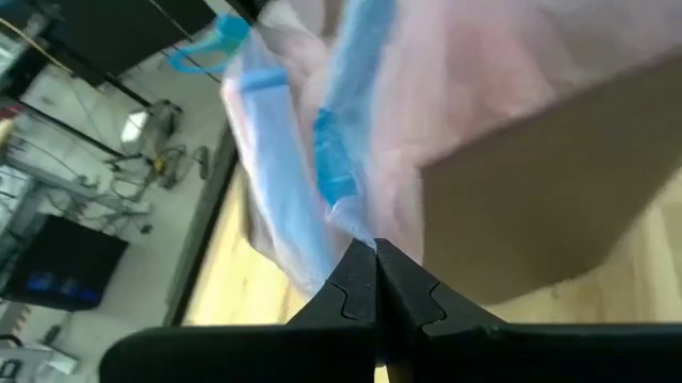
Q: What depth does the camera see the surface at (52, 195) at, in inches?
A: 91.2 inches
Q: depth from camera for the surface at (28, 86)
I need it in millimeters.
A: 2287 millimeters
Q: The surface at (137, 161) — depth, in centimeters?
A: 278.5 centimeters
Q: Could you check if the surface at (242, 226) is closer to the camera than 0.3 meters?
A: No
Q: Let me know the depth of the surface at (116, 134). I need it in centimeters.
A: 295.8 centimeters
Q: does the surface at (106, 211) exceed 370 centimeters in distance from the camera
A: No
